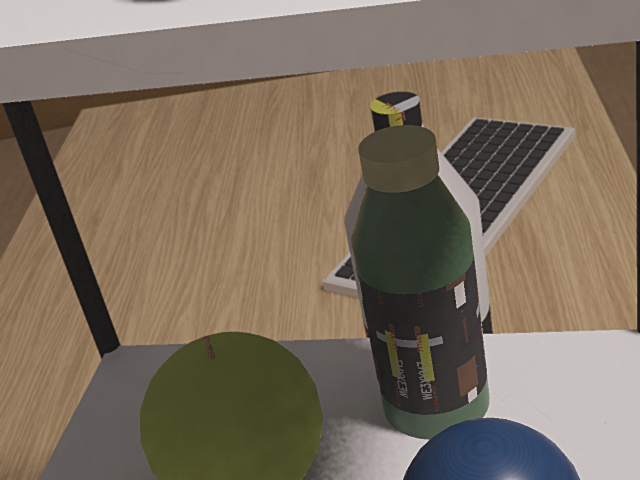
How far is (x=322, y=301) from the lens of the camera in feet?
3.17

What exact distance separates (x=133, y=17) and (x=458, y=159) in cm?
93.4

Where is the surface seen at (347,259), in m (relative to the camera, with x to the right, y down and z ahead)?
(0.028, 0.020, 0.995)

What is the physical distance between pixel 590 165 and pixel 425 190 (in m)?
0.77

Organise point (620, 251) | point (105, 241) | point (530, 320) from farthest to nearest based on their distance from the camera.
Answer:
point (105, 241) > point (620, 251) > point (530, 320)

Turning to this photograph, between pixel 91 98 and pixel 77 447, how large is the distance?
11.305 ft

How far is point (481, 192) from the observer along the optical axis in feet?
3.45

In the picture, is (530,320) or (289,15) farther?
(530,320)

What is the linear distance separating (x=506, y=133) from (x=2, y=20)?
976 mm

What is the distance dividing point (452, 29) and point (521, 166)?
91.6 centimetres

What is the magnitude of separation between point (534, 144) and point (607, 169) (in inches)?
3.48

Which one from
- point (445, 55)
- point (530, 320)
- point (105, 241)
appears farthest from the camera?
point (105, 241)

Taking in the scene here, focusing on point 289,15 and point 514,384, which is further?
point 514,384

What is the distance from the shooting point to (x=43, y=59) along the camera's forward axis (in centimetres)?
20.6

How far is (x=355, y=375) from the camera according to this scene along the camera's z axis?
47.2 cm

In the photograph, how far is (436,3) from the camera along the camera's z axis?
0.608 ft

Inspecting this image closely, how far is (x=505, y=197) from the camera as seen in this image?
1.03 metres

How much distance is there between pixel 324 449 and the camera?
1.425 ft

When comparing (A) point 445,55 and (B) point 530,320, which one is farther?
(B) point 530,320

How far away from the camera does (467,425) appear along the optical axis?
34.3 cm

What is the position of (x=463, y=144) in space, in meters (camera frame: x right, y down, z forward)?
(0.168, -0.112, 1.147)

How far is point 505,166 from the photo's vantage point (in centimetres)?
108.8

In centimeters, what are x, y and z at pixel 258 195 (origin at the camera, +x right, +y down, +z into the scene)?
(-7.3, -5.3, 116.7)
